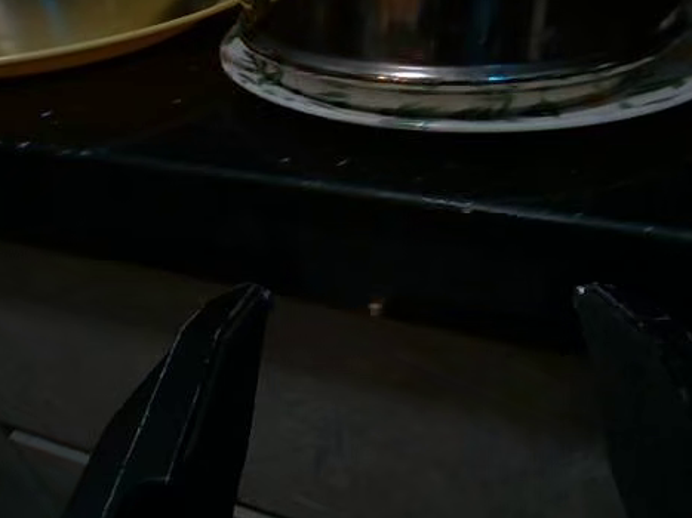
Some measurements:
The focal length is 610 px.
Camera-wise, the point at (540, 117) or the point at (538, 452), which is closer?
The point at (540, 117).

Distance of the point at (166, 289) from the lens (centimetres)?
25.1 centimetres.

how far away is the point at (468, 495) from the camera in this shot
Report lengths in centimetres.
25.3 centimetres.

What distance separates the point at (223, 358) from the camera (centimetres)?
8.3 centimetres.

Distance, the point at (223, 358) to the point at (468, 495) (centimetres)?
20.2 centimetres.

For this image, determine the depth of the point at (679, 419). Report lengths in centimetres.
7.3 centimetres.

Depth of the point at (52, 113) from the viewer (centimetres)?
23.8 centimetres.

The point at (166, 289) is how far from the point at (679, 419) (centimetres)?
21.2 centimetres.

